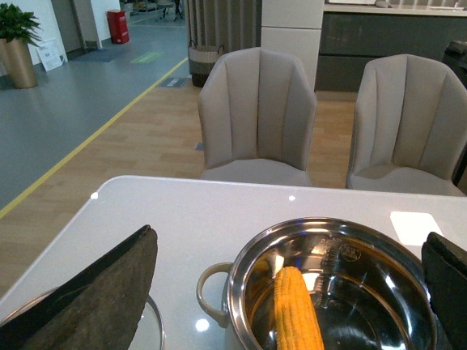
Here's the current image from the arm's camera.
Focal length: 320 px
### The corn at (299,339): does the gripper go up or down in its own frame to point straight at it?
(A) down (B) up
(A) down

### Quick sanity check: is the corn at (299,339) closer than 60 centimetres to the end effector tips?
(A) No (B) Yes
(B) Yes

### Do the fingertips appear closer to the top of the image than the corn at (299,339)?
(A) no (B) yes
(B) yes

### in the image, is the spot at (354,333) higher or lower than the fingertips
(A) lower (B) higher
(A) lower

